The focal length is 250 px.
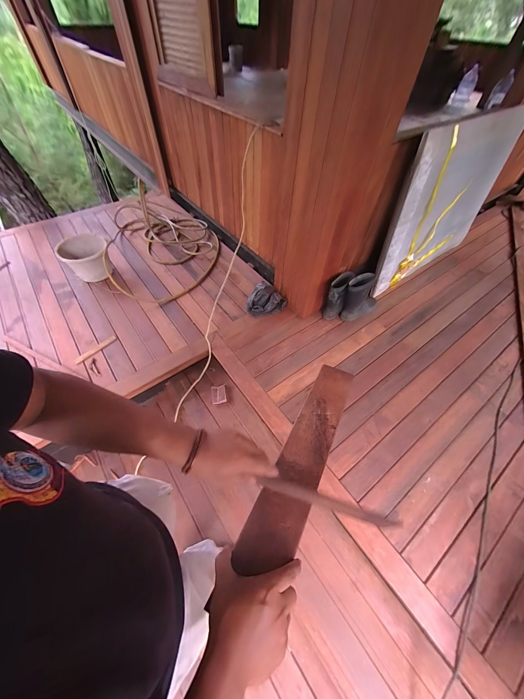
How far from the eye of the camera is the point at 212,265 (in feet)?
5.46

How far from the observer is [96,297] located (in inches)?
58.75

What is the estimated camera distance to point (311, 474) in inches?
18.80

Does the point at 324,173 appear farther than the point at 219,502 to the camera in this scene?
No

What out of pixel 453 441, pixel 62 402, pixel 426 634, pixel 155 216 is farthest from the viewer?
pixel 155 216

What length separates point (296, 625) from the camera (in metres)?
0.88

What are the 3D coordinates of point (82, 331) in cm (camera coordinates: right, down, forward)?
(-95.9, -9.5, 135.7)

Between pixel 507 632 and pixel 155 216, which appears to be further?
pixel 155 216

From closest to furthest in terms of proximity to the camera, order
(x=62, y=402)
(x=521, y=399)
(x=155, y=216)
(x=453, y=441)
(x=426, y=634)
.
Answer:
(x=62, y=402) < (x=426, y=634) < (x=453, y=441) < (x=521, y=399) < (x=155, y=216)

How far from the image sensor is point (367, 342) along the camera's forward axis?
1392mm

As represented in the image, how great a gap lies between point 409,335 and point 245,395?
3.274 feet

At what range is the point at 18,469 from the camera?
0.17 m

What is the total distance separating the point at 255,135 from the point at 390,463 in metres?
1.53

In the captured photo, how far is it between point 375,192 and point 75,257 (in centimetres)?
163.2

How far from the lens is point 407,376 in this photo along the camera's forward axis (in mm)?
1270

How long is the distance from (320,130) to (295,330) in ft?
2.72

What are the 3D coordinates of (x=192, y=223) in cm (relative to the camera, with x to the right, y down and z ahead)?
(-52.8, -95.6, 192.6)

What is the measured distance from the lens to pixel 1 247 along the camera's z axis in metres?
1.77

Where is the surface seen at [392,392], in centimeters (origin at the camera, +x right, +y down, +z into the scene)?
(62.8, 20.6, 121.6)

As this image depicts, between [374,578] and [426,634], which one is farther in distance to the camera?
[374,578]

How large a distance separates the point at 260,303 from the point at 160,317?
1.854 ft

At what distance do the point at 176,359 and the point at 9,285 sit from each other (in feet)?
4.45

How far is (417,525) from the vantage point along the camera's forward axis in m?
0.91
